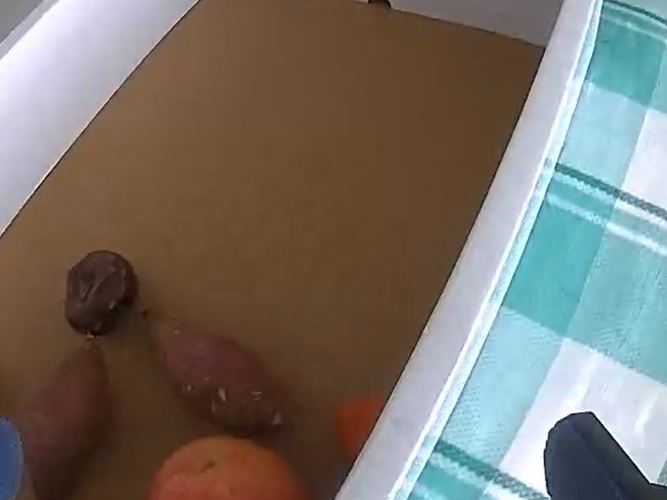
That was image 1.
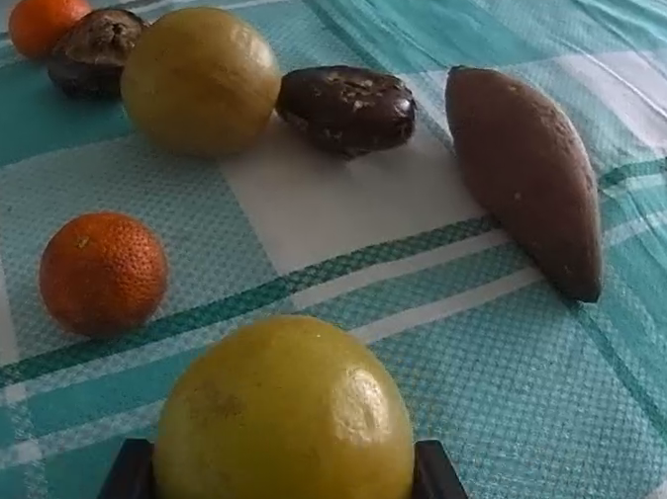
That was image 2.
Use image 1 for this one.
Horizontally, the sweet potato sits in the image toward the left.
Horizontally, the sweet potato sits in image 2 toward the right.
